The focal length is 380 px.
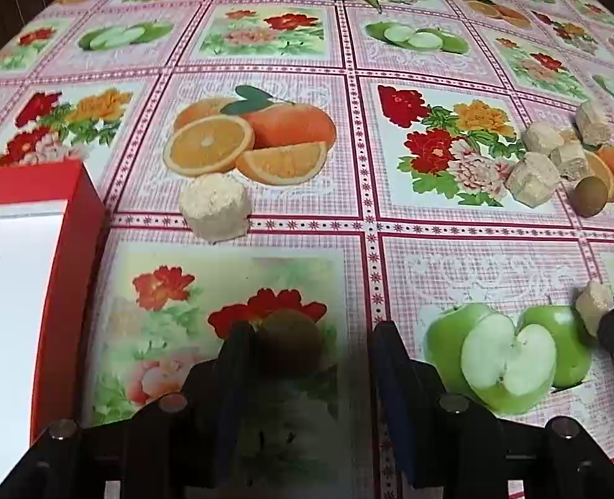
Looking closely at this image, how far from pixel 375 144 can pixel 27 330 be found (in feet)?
0.597

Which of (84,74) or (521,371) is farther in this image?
(84,74)

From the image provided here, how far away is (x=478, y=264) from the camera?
0.157 meters

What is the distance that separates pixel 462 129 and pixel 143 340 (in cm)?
19.8

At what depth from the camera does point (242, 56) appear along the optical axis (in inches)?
9.07

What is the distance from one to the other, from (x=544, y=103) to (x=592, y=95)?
3.32 inches

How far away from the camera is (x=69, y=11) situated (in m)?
0.274

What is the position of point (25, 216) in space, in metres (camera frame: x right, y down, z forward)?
(-0.128, -0.013, 0.140)

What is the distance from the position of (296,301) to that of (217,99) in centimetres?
13.1

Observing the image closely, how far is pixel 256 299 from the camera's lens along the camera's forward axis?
143 millimetres

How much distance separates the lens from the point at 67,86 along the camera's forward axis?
0.693 feet

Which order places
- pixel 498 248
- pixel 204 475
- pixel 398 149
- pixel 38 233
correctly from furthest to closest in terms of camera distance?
1. pixel 398 149
2. pixel 498 248
3. pixel 38 233
4. pixel 204 475

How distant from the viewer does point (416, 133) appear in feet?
0.647

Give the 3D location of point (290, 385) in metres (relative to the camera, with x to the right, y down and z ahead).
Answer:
(-0.006, 0.047, 0.126)

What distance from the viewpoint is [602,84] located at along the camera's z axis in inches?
10.62

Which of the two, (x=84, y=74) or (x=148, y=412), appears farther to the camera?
(x=84, y=74)

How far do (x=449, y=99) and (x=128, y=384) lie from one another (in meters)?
0.232

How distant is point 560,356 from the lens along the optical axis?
5.25 inches

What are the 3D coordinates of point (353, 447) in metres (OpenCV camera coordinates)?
(0.015, 0.066, 0.115)

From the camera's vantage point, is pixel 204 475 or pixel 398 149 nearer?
pixel 204 475

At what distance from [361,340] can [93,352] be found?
3.99 inches

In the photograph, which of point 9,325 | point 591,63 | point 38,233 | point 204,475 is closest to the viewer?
point 204,475

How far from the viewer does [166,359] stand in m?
0.128
